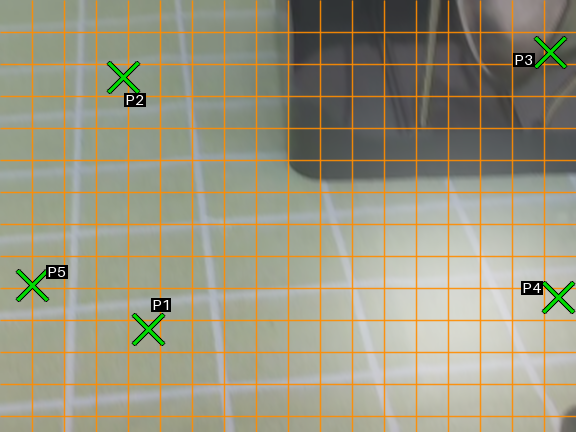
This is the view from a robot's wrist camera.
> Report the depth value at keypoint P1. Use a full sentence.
In this image, the depth of keypoint P1 is roughly 35.5 cm.
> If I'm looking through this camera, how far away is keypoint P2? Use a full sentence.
The distance from the camera to keypoint P2 is 48.7 cm.
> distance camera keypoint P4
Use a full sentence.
From the viewpoint of this photo, keypoint P4 is 37.0 cm away.
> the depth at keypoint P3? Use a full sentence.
The distance from the camera to keypoint P3 comes out to 38.1 cm.
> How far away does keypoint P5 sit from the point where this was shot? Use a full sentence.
Judging by eye, keypoint P5 is 37.3 cm from the camera.
